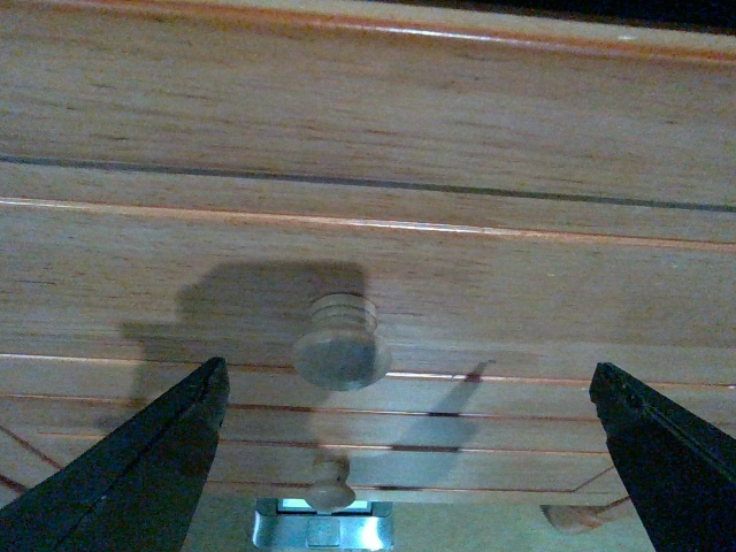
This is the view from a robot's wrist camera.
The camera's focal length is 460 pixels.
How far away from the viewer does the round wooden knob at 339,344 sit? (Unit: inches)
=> 3.8
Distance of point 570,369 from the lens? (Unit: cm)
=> 13.8
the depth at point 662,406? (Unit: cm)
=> 8.4
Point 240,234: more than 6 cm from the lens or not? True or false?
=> True.
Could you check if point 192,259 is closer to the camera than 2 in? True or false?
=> False.
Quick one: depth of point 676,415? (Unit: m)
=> 0.081
